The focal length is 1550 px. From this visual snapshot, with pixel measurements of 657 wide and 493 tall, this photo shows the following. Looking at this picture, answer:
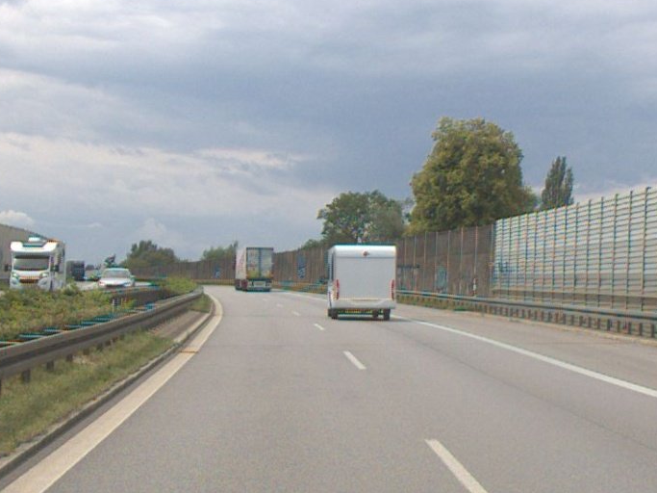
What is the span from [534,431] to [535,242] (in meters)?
49.7

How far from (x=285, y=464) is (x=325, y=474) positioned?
827 millimetres

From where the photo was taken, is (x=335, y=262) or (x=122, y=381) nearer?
(x=122, y=381)

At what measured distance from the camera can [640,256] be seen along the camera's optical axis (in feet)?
158

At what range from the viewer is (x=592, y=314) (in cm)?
4822

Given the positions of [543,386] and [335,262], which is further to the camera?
[335,262]

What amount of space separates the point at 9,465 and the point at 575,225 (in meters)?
47.0

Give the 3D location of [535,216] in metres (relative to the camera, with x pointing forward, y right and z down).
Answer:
(65.91, 8.78, -1.23)

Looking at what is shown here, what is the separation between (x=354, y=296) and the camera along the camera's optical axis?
183 feet

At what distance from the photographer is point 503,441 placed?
1529cm

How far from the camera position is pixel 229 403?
19.4 m

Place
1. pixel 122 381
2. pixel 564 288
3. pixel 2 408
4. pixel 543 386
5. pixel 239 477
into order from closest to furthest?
1. pixel 239 477
2. pixel 2 408
3. pixel 122 381
4. pixel 543 386
5. pixel 564 288

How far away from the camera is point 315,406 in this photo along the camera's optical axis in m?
18.9

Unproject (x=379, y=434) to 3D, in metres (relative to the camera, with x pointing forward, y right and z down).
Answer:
(15.94, 0.52, 1.84)

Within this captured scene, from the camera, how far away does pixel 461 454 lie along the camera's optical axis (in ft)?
46.4

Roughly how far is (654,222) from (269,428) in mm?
31737

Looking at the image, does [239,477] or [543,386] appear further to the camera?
[543,386]

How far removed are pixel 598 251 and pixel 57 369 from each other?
3527cm

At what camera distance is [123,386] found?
2113cm

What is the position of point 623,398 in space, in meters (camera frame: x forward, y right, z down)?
(21.40, 4.08, 1.99)

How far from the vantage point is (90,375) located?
21011 millimetres

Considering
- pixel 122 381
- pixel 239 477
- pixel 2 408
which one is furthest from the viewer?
pixel 122 381

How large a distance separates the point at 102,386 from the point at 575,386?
778 centimetres
